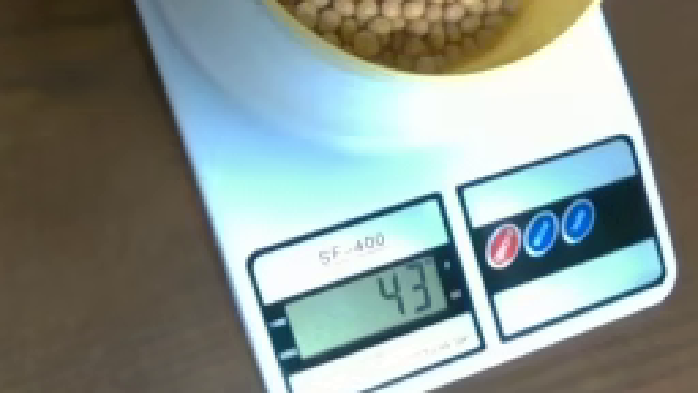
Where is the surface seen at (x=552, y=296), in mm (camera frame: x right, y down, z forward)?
(70, 34, 300)

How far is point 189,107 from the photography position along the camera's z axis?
28.3 centimetres

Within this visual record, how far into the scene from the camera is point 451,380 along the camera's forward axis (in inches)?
12.06

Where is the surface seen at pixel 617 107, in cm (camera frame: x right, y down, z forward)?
(9.4, -3.1, 30.9)

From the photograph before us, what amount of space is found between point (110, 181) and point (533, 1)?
0.15 meters

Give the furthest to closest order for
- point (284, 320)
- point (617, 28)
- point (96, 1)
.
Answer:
point (617, 28) → point (96, 1) → point (284, 320)

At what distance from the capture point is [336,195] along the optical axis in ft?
0.94

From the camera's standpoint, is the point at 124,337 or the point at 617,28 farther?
the point at 617,28

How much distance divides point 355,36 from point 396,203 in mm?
56

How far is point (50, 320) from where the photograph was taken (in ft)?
0.95

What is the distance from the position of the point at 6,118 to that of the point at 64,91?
20 millimetres

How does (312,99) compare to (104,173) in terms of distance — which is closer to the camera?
(312,99)

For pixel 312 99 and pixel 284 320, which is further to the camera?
pixel 284 320

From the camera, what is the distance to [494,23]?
0.28 m

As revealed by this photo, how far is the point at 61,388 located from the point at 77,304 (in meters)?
0.03

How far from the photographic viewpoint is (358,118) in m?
0.26

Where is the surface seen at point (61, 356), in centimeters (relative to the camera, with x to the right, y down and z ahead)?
(-9.2, 5.2, 28.7)

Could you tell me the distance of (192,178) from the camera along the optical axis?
30.3cm

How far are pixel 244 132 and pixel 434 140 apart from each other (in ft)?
0.20

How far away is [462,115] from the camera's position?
27.7 centimetres

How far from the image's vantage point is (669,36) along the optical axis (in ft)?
1.12

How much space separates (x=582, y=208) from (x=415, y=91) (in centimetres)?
9.7

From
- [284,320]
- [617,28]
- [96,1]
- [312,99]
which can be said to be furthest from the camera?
[617,28]
